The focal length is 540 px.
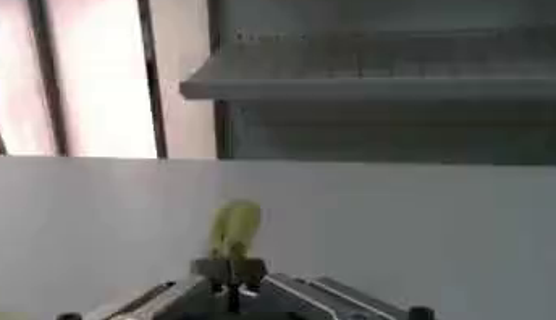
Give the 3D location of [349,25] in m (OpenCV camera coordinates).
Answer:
(0.174, -0.336, 1.360)

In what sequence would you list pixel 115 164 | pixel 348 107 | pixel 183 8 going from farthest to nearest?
pixel 183 8 → pixel 348 107 → pixel 115 164

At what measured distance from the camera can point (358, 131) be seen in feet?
4.717

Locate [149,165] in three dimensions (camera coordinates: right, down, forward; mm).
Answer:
(-134, 6, 543)

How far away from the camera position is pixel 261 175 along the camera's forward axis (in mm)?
505

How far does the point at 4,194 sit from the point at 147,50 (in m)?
0.534

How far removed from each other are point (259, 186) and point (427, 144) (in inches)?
40.22

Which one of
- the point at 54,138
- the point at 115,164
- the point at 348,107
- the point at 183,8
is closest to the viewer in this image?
the point at 115,164

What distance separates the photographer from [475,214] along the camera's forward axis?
0.426 meters

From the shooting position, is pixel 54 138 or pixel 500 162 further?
pixel 54 138

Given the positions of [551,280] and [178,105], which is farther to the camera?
[178,105]

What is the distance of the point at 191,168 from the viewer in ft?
1.735

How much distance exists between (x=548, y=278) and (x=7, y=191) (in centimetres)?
45.6

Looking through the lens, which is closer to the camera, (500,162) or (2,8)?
(500,162)

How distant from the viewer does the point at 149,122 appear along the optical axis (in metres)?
1.802

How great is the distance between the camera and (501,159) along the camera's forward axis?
141.6 centimetres

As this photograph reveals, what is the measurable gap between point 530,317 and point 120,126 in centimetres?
168.9

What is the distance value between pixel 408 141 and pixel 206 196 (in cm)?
104.1

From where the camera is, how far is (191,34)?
5.401 feet

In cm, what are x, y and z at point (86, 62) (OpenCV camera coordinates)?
(-66.0, -33.5, 177.2)

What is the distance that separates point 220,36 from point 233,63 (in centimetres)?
25.7

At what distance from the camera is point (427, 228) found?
16.06 inches

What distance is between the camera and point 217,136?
1496 mm
